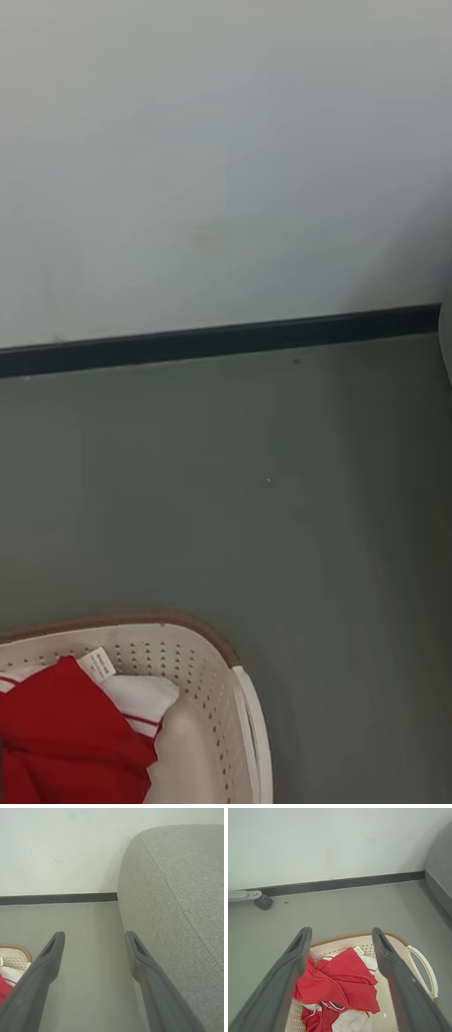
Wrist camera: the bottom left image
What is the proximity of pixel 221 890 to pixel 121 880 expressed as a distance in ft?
1.09

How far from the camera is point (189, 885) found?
246 millimetres

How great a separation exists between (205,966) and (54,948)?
16.8cm

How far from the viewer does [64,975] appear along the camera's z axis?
471 mm

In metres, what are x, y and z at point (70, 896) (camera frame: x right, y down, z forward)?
(-0.189, -0.108, 0.688)

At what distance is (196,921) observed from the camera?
20.5 centimetres

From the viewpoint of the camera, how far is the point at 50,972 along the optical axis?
80mm

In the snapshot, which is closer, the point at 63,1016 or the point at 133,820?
the point at 63,1016

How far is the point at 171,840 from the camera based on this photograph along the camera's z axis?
0.35 meters

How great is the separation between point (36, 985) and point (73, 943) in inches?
19.96

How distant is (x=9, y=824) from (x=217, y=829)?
594 mm

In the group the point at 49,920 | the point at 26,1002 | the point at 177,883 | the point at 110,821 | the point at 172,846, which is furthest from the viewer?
the point at 49,920

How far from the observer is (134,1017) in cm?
39.7

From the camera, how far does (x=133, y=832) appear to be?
52.8 centimetres

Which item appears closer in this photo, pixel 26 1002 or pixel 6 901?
pixel 26 1002

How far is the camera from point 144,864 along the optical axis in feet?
1.13

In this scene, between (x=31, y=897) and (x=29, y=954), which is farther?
(x=31, y=897)

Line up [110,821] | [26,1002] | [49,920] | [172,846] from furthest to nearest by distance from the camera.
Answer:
[49,920], [110,821], [172,846], [26,1002]

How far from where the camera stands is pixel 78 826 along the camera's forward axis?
1.641 feet

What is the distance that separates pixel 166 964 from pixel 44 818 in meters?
0.55

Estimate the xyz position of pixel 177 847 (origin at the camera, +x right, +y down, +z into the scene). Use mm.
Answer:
(133, -146, 324)

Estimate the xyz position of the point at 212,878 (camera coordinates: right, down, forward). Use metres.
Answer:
(0.153, -0.063, 0.242)

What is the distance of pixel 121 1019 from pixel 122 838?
1.859 feet
